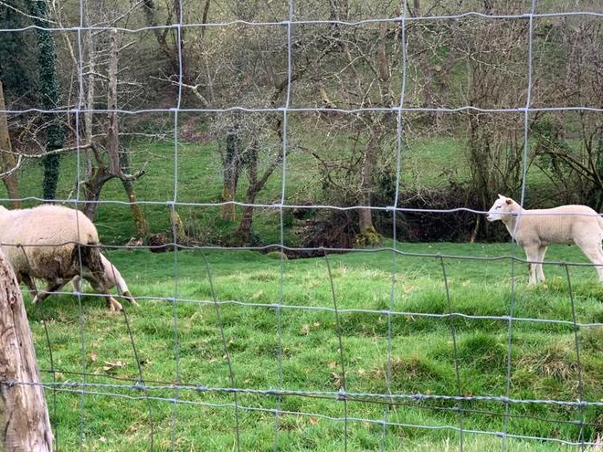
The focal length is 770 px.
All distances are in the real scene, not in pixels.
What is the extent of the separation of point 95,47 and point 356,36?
6710 mm

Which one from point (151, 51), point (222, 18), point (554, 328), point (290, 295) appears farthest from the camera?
point (151, 51)

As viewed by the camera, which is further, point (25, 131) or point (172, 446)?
point (25, 131)

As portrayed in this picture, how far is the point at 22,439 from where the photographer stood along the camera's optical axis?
2.80 m

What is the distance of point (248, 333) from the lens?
6.49 meters

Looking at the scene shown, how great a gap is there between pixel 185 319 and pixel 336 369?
1.82 m

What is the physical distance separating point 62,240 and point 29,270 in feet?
1.59

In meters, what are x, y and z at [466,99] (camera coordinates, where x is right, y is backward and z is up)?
(4.05, -18.97, 3.10)

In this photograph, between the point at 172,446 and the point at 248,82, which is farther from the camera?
the point at 248,82

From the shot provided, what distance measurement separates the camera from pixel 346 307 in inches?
289

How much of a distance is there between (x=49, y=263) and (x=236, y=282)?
208 centimetres

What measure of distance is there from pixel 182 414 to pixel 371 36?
50.8 feet

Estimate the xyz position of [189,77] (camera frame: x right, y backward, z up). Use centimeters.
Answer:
(-364, -2493, 484)

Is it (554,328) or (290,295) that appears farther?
(290,295)

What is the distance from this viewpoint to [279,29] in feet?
61.0

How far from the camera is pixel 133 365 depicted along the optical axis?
5.99m

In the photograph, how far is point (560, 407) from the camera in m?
4.89

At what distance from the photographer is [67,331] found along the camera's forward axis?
22.8ft

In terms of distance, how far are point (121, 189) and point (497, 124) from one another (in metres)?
12.3

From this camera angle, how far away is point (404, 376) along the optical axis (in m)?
5.33

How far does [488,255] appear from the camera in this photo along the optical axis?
1552 centimetres

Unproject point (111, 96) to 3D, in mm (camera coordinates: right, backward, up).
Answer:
(-4564, -18447, 3123)

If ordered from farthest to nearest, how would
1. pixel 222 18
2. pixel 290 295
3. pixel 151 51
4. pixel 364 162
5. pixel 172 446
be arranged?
pixel 151 51, pixel 222 18, pixel 364 162, pixel 290 295, pixel 172 446
